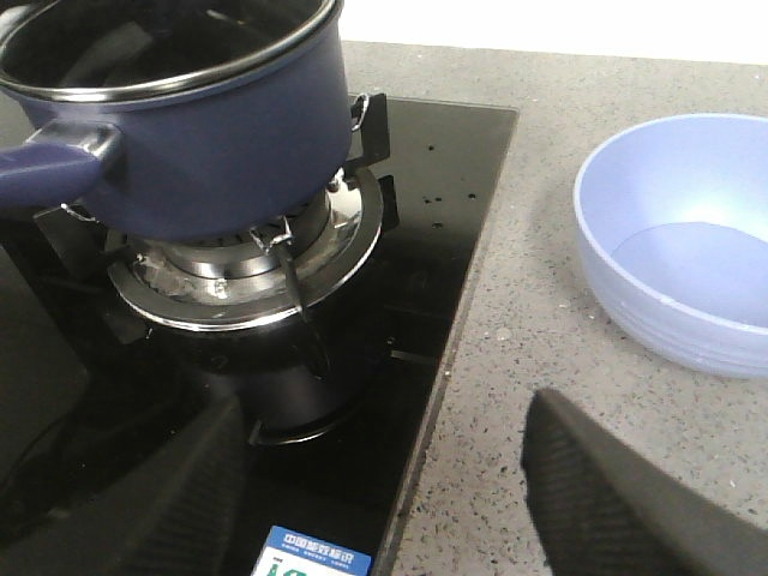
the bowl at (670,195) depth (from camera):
33.1 cm
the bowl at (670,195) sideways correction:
16.0 cm to the right
